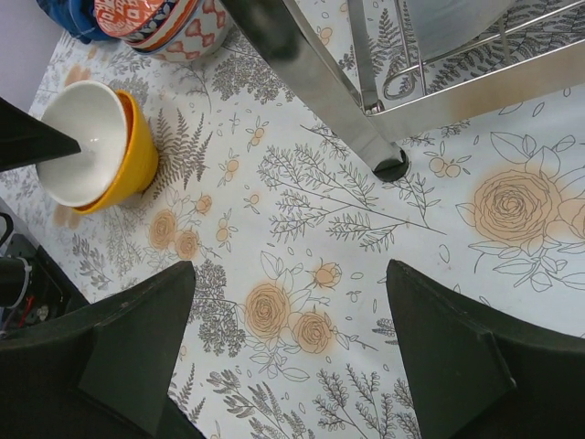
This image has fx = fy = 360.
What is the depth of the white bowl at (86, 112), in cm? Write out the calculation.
Actual size ≈ 11.5 cm
Edges: (76, 206), (89, 80)
Apparent size = sqrt((89 - 76)^2 + (206 - 80)^2) = 127 px
Distance = focal length * actual size / apparent size = 360 * 11.5 / 127 = 32.6 cm
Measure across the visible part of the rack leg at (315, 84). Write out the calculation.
Actual size ≈ 2.0 cm
Edges: (299, 97), (339, 68)
Apparent size = sqrt((339 - 299)^2 + (97 - 68)^2) = 49 px
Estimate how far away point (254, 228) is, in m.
0.28
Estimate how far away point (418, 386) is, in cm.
11.2
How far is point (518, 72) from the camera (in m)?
0.14
